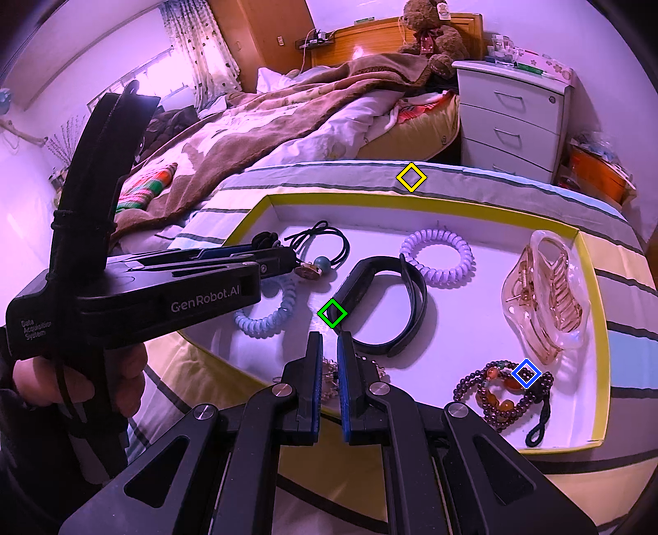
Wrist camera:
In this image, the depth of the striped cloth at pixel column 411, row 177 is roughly 25 centimetres.
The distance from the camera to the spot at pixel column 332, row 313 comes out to 15 centimetres.
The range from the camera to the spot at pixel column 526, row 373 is 10 centimetres.
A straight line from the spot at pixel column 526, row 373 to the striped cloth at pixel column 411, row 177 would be 22 centimetres long.
